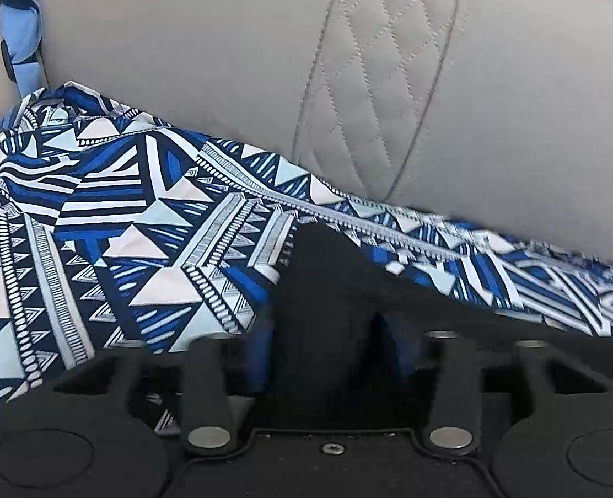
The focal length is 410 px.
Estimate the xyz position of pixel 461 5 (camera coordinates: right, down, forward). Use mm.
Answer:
(109, -172, 240)

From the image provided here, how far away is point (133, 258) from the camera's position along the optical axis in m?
0.20

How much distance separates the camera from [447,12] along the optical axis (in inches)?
9.59

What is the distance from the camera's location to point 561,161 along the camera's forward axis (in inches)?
10.88

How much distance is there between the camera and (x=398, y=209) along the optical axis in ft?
1.03

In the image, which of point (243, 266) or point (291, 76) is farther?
point (291, 76)

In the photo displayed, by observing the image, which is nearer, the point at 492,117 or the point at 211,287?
the point at 211,287

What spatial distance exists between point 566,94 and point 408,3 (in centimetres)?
14.1

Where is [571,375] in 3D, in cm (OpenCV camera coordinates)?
(5.9, 3.0, 7.6)

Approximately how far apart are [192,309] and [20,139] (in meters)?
0.21

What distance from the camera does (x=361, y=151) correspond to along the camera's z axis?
295mm

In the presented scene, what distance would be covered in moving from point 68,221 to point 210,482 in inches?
7.87

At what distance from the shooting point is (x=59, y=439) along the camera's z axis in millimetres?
56

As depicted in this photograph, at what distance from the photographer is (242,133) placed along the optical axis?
303 mm

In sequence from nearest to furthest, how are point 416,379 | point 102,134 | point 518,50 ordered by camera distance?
point 416,379 < point 518,50 < point 102,134

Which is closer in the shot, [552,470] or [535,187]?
[552,470]

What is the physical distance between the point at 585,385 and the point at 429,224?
23.2cm

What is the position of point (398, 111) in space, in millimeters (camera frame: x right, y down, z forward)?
(65, -97, 275)

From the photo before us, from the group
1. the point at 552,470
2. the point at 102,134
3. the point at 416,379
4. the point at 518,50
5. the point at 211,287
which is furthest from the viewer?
the point at 102,134

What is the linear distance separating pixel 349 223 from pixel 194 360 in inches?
7.68

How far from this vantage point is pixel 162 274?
0.623 ft

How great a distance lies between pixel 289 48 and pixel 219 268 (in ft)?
0.55

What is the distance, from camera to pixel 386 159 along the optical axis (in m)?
0.29
